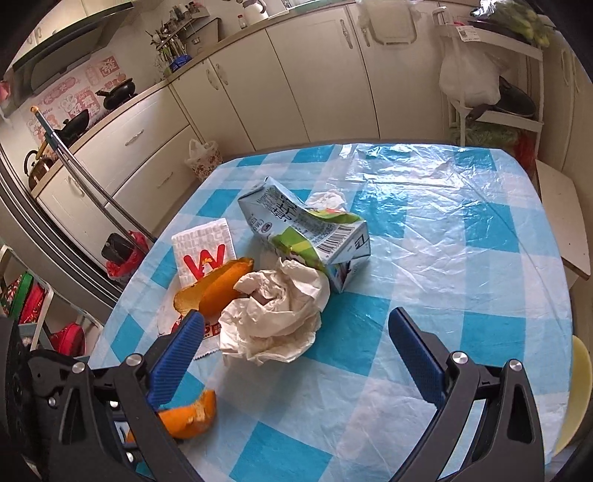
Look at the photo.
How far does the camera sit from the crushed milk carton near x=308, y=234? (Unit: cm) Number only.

16.5

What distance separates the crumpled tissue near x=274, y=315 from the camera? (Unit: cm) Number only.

12.9

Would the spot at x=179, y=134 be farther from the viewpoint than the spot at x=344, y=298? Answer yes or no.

yes

